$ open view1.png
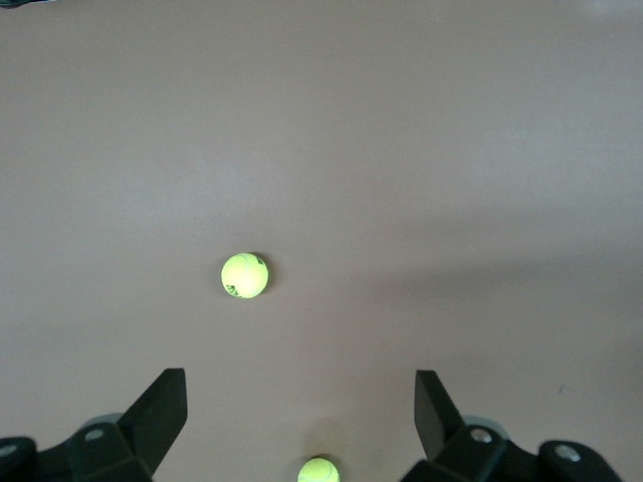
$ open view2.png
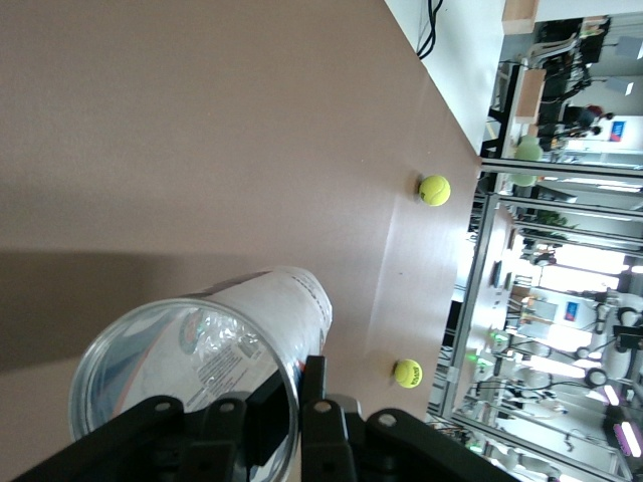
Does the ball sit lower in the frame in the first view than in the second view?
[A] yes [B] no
[A] yes
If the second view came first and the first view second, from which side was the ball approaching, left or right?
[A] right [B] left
[A] right
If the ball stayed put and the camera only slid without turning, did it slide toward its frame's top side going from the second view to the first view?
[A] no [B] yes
[B] yes
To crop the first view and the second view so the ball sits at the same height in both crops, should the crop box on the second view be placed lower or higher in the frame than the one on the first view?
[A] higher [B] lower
[A] higher
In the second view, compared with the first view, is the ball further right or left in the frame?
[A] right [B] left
[A] right
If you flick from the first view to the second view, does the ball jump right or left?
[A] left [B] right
[B] right
